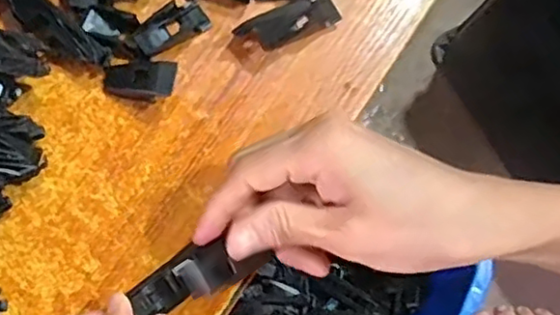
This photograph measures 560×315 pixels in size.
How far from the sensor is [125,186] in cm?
31.5

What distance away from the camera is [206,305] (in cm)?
30.7

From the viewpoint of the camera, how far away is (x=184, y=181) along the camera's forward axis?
32.0 cm

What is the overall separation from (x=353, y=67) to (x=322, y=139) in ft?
0.315

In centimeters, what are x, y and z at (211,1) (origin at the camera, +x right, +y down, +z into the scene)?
(-3.7, -8.4, 34.1)

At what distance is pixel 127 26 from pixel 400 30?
145 mm

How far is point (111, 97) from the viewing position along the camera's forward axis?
1.060 ft

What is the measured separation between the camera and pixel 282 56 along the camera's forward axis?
0.341 meters

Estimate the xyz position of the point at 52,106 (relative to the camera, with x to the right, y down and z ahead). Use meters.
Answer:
(-0.118, -0.026, 0.319)

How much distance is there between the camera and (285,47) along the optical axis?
34.2 centimetres

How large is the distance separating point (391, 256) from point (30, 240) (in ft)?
0.562

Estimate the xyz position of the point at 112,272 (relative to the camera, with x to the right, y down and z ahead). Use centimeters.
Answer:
(-8.2, 5.6, 30.4)

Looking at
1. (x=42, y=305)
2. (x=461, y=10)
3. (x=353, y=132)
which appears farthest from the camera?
(x=461, y=10)

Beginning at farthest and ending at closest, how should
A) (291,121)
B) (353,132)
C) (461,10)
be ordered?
(461,10)
(291,121)
(353,132)

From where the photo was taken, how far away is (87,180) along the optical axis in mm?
313

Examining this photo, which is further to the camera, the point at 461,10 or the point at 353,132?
the point at 461,10

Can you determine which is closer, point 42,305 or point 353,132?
point 353,132

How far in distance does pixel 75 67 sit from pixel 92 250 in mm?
97

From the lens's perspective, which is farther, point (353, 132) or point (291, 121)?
point (291, 121)

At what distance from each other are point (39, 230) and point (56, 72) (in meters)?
0.083

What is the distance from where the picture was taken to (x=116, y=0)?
0.333 meters

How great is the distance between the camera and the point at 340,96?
1.111ft

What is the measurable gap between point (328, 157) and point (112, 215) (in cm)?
11.9
